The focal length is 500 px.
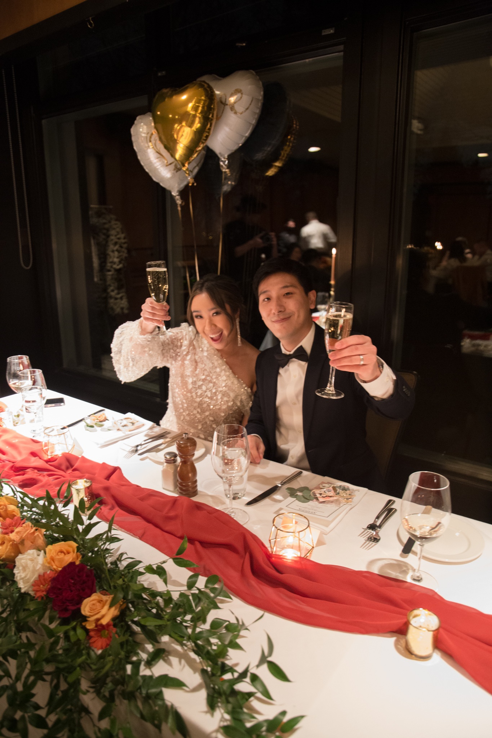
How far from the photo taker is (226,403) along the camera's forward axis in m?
2.39

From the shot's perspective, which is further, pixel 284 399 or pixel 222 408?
pixel 222 408

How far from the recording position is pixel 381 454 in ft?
6.71

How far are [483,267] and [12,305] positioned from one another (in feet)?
11.7

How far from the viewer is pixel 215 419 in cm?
241

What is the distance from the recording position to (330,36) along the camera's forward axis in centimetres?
222

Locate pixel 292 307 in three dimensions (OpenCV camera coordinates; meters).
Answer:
(0.19, -0.25, 2.03)

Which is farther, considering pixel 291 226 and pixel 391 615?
pixel 291 226

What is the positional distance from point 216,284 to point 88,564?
162 centimetres

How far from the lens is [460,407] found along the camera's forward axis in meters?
2.35

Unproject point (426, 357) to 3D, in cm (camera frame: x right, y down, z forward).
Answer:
(85, -6, 238)

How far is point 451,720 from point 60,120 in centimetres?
439

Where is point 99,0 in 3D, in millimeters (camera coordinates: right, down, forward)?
(-723, -1815, 2486)

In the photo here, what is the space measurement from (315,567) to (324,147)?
2.02 meters

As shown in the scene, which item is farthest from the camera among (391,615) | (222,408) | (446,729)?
(222,408)

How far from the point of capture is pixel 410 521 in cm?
102

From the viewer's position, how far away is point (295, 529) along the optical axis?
1168 mm

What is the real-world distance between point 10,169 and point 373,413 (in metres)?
3.51

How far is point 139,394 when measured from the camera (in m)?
3.67

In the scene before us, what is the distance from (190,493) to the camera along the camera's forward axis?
4.67ft

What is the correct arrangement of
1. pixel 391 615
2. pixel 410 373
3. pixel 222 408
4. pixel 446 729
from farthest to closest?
pixel 222 408
pixel 410 373
pixel 391 615
pixel 446 729

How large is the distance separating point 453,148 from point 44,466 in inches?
79.6

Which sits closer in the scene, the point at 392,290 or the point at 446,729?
the point at 446,729
